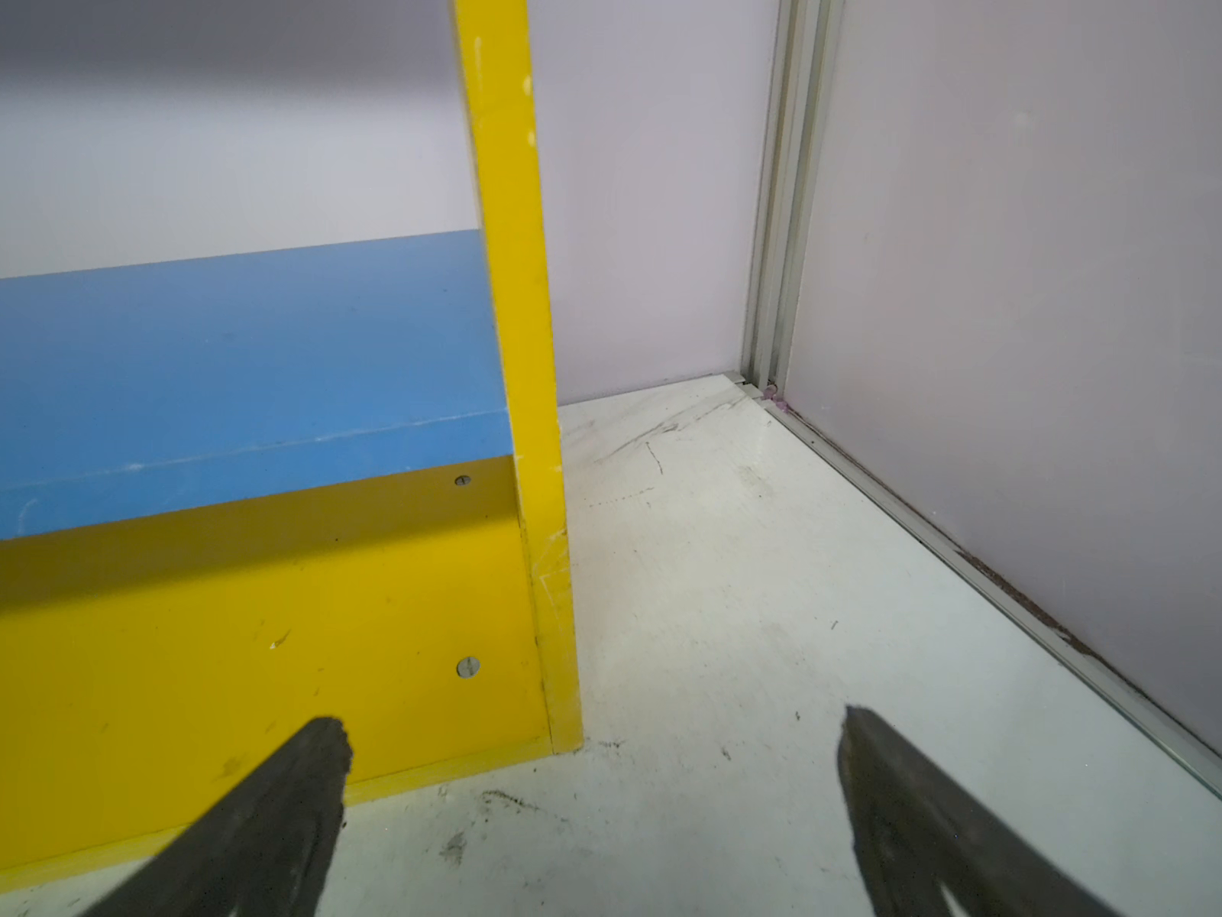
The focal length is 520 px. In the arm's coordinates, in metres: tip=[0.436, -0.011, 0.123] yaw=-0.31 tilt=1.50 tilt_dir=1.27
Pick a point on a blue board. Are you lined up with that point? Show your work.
Blue board: at (75, 399)
Spot straight below the gripper: below the picture
Gap right in the picture ≈ -0.133 m
Gap up in the picture ≈ 0.072 m
Picture right, in the arm's axes = (cos(yaw), sin(yaw)) = (cos(-0.31), sin(-0.31)) = (0.952, -0.305)
Picture up, in the arm's axes = (-sin(yaw), cos(yaw)) = (0.305, 0.952)
Move = gap right * picture right + gap up * picture up = -0.133 * (0.952, -0.305) + 0.072 * (0.305, 0.952) = (-0.105, 0.109) m
New position = tip + move = (0.436, -0.011) + (-0.105, 0.109) = (0.331, 0.098) m
Length of the move = sqrt((-0.105)^2 + 0.109^2) = 0.151 m
Lined up (within 0.02 m)? 0.151 >= 0.02, so no
